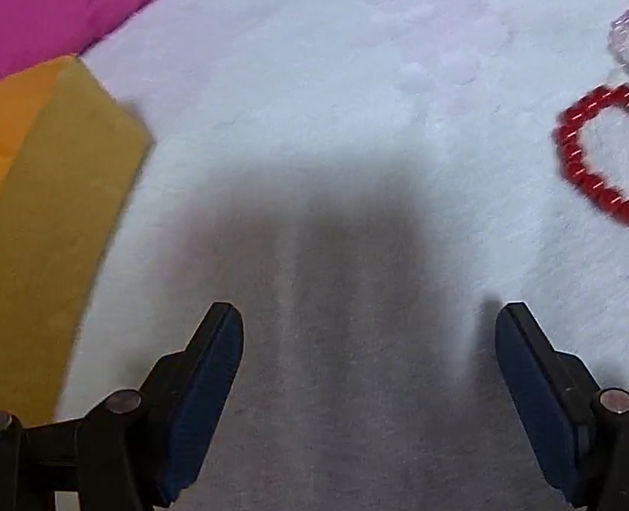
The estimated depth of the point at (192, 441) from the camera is 84mm.
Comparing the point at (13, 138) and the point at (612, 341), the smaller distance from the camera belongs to the point at (612, 341).
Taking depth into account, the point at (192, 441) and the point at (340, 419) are 57mm apart.
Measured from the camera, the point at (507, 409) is 115mm away.
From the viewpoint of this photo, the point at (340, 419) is 130mm away.
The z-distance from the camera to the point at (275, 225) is 171mm.
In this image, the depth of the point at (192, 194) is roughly 194mm.
